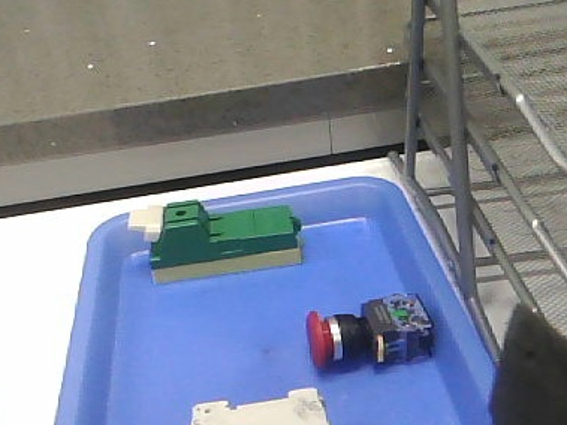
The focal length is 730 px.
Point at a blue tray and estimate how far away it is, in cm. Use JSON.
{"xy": [153, 349], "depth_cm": 51.8}
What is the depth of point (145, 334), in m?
0.533
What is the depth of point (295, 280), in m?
0.560
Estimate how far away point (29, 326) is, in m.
0.562
